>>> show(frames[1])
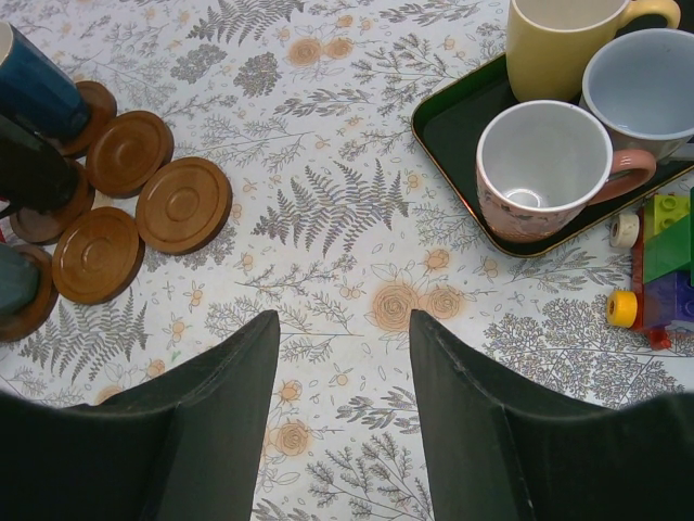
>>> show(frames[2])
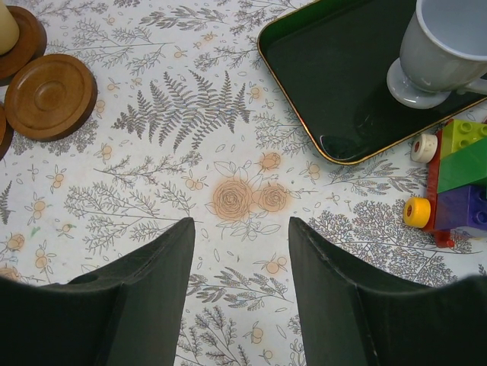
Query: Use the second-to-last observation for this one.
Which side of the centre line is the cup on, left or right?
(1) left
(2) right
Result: (2) right
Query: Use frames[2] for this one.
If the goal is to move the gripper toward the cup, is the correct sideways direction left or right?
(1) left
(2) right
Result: (2) right
